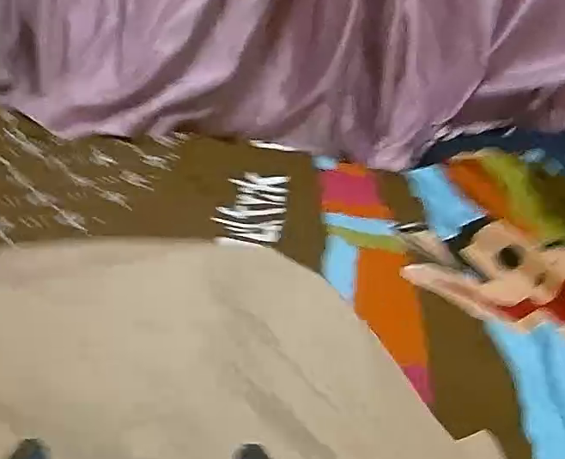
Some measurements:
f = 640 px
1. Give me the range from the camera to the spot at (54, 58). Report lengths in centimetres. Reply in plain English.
The estimated depth of the spot at (54, 58) from the camera is 117 centimetres.
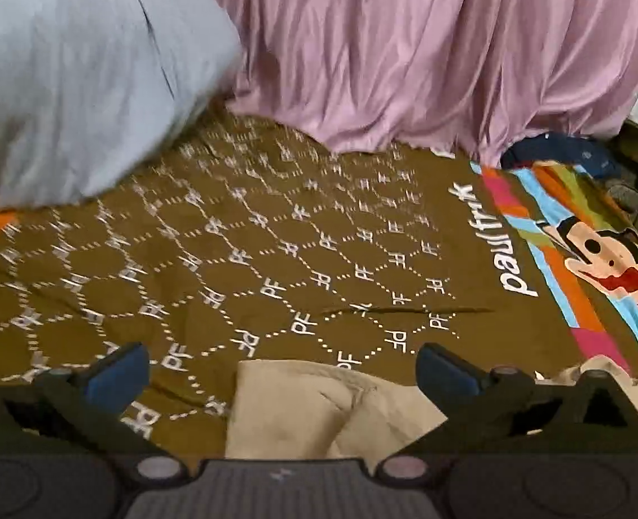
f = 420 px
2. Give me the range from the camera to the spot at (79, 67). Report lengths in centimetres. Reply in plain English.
The estimated depth of the spot at (79, 67) from the camera is 49 centimetres.
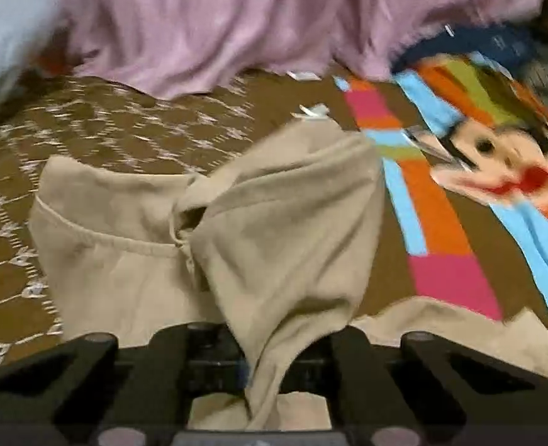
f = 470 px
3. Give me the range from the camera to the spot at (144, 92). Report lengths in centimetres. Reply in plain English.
The estimated depth of the spot at (144, 92) from the camera is 94 centimetres.
